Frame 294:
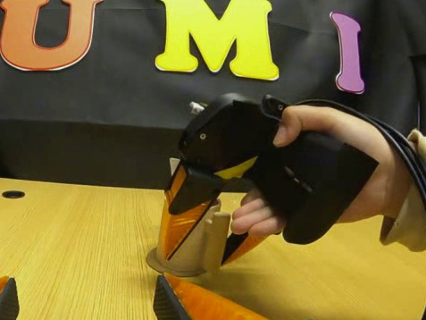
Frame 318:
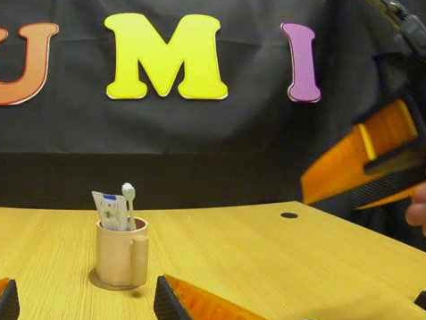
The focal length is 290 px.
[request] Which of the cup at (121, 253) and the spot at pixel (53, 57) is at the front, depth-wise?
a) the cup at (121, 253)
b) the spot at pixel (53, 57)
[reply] a
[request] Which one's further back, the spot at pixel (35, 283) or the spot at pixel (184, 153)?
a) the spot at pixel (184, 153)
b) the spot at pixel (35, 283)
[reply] a
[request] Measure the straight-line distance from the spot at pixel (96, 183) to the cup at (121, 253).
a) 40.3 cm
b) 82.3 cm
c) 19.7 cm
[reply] a
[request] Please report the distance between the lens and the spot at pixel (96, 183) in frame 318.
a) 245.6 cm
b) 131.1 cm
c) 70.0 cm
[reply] c
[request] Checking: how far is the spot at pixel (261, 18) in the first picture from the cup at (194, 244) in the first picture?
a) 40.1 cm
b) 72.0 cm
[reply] b
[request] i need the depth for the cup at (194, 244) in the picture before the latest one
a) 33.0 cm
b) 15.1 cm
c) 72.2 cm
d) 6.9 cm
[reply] a
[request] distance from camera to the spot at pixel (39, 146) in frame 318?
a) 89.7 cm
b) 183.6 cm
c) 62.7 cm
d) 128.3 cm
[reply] c
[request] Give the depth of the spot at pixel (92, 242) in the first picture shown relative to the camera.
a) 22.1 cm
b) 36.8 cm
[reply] b
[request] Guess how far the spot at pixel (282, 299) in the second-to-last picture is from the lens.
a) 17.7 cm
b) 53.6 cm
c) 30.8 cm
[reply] c
